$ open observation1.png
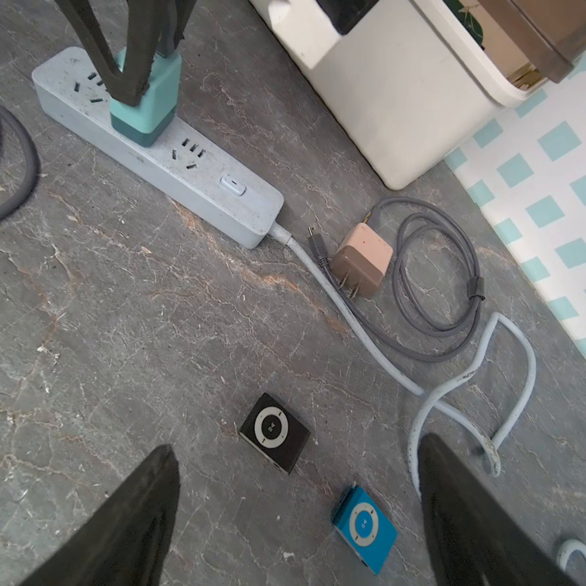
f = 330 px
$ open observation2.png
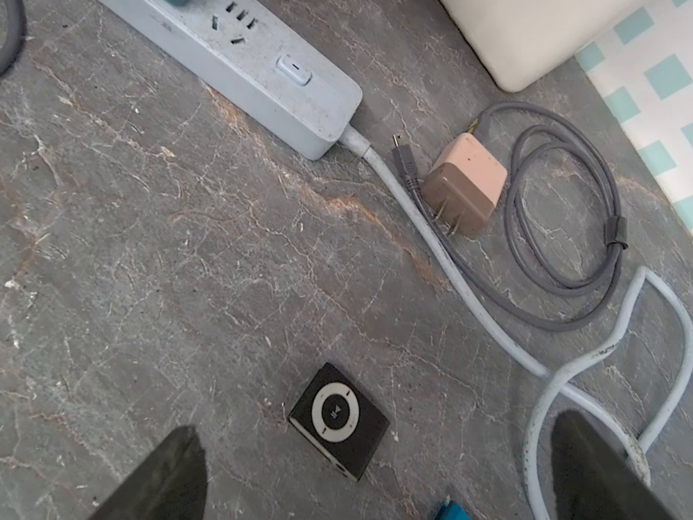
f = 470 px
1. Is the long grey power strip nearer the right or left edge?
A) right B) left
B
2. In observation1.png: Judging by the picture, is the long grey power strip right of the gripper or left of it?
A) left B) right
A
